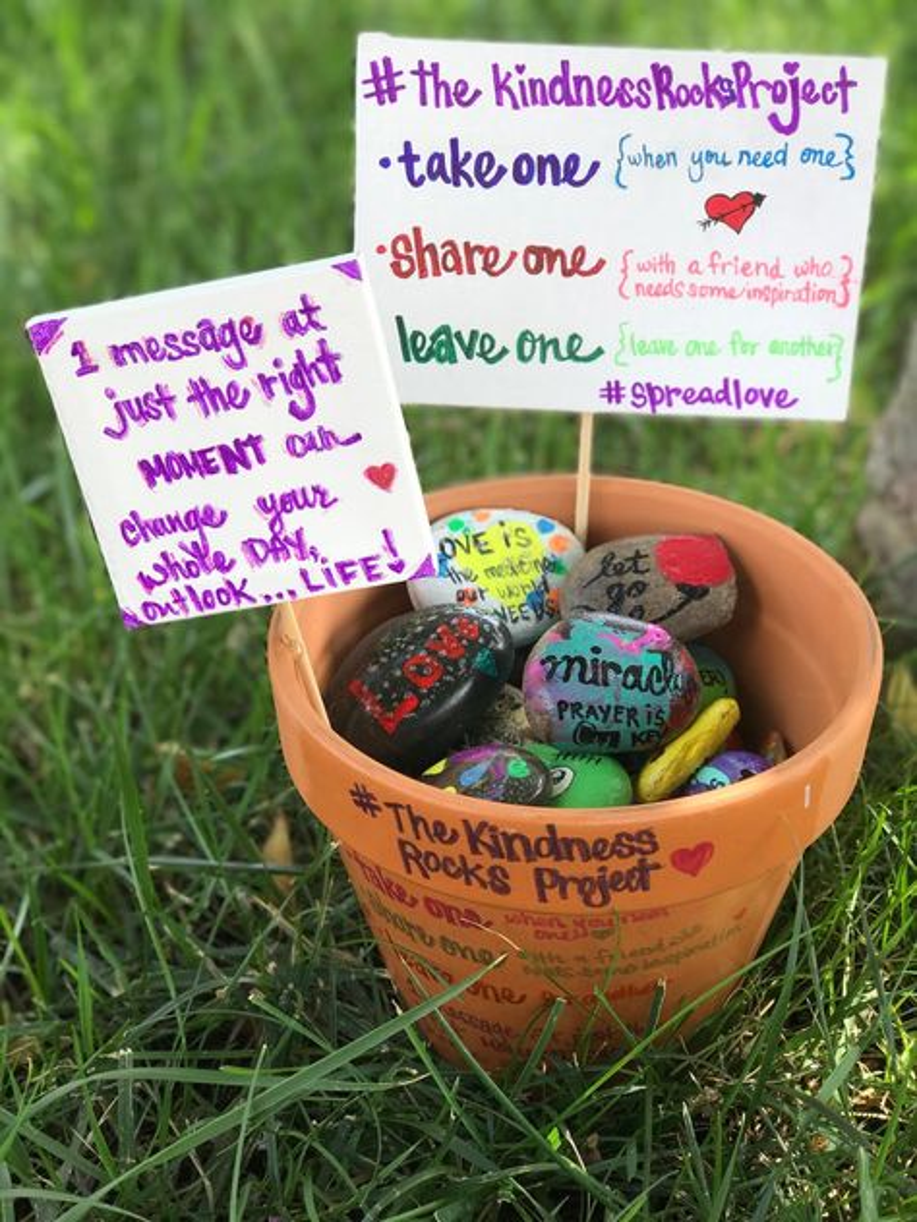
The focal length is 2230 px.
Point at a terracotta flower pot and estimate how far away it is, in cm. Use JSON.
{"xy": [600, 859], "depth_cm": 68.1}
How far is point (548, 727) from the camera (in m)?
0.76
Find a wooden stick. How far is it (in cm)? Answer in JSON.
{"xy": [583, 476], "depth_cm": 82.1}
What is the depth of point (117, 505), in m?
0.71
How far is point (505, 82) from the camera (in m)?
0.77
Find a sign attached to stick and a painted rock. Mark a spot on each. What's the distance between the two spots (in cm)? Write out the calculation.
Sign attached to stick: at (616, 225), depth ≈ 78.0 cm
Painted rock: at (418, 685), depth ≈ 75.3 cm
Gap across the image ≈ 17.4 cm
Depth gap = 78.0 - 75.3 = 2.7 cm
Straight-line distance = sqrt(gap across the image^2 + depth gap^2) = sqrt(17.4^2 + 2.7^2) = 17.6 cm
